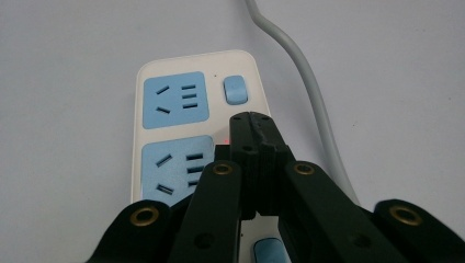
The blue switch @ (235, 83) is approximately 0.5 in in width.
